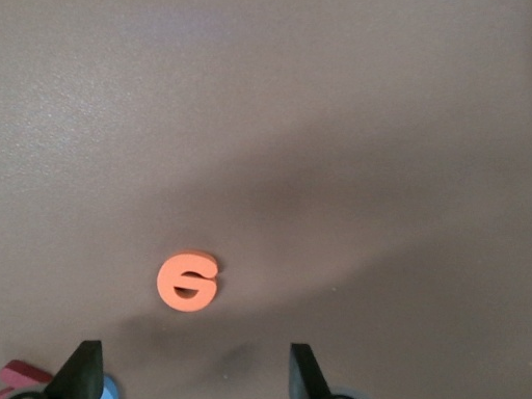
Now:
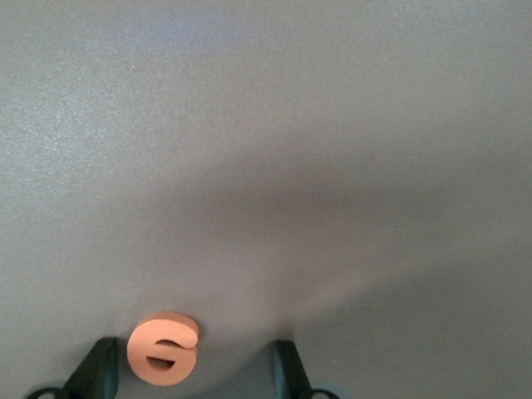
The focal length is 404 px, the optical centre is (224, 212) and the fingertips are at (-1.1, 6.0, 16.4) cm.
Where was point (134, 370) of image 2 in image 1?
[164, 298]
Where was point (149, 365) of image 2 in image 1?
[176, 294]
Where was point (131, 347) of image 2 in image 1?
[161, 279]
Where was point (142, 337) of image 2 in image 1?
[170, 269]
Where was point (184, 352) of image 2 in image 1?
[206, 282]
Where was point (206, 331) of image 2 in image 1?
[224, 265]
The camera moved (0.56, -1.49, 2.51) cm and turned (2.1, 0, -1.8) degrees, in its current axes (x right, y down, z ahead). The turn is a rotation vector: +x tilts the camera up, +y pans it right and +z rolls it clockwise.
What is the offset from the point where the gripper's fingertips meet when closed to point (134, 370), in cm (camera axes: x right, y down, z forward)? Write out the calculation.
Same point in image 1: (164, 298)
Lens distortion: small
Without the rotation = (164, 298) rotated by (-2.1, 0, 1.8) degrees = (161, 312)
Disparity in y = 312 - 370 = -58 px
Pixels from centre = 312 - 212 = 100 px
Depth = (focal length * move down - pixels from centre * move ahead) / disparity = (404 * (-1.49) - 100 * 2.51) / (-58) = (-601.96 - 251) / (-58) = -852.96 / (-58) = 14.7 cm
Right of the camera = (x - centre x) * depth / focal length = (134 - 224) * 14.7 / 404 = -3.3 cm
Down from the camera = (y - centre y) * depth / focal length = (370 - 212) * 14.7 / 404 = 5.7 cm
From the fingertips = (right, down, depth) - fingertips = (-3.3, 5.7, 14.7) - (-1.1, 6.0, 16.4) = (-2.2, -0.3, -1.7) cm
Is that point where the fingertips would close? maybe
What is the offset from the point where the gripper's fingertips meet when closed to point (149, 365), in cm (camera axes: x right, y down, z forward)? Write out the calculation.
Same point in image 1: (176, 294)
Lens distortion: small
Without the rotation = (176, 294) rotated by (-2.1, 0, 1.8) degrees = (173, 308)
Disparity in y = 308 - 365 = -57 px
Pixels from centre = 308 - 212 = 96 px
Depth = (focal length * move down - pixels from centre * move ahead) / disparity = (404 * (-1.49) - 96 * 2.51) / (-57) = (-601.96 - 240.96) / (-57) = -842.92 / (-57) = 14.8 cm
Right of the camera = (x - centre x) * depth / focal length = (149 - 224) * 14.8 / 404 = -2.7 cm
Down from the camera = (y - centre y) * depth / focal length = (365 - 212) * 14.8 / 404 = 5.6 cm
From the fingertips = (right, down, depth) - fingertips = (-2.7, 5.6, 14.8) - (-1.1, 6.0, 16.4) = (-1.6, -0.4, -1.6) cm
Is that point where the fingertips would close? yes
